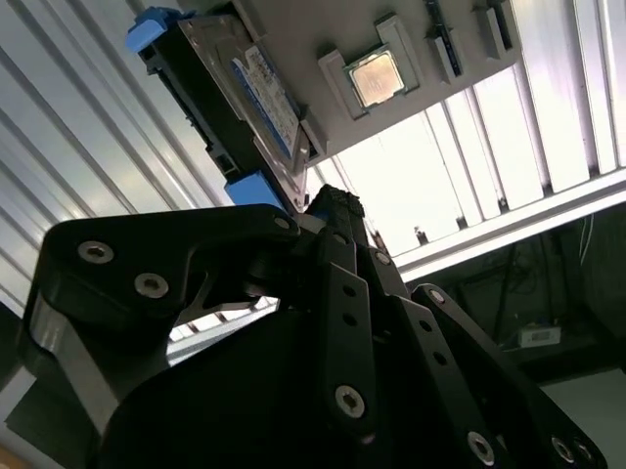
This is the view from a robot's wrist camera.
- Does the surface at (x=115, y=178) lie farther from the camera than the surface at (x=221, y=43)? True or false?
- True
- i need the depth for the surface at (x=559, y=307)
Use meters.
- 1.469 m
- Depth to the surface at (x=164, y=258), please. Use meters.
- 0.080 m
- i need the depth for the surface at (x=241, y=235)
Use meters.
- 0.099 m
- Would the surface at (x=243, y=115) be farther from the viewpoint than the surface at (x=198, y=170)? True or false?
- False
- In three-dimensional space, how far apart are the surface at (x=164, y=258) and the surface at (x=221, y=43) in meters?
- 0.148 m
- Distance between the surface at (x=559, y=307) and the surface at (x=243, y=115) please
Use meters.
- 1.660 m
